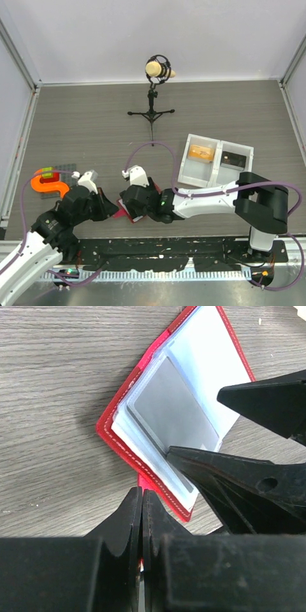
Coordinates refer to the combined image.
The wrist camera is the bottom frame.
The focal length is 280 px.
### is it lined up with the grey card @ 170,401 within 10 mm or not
No.

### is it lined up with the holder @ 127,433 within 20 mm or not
Yes.

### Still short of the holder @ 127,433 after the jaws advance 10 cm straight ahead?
No.

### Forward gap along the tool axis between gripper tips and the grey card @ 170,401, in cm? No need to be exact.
8 cm.

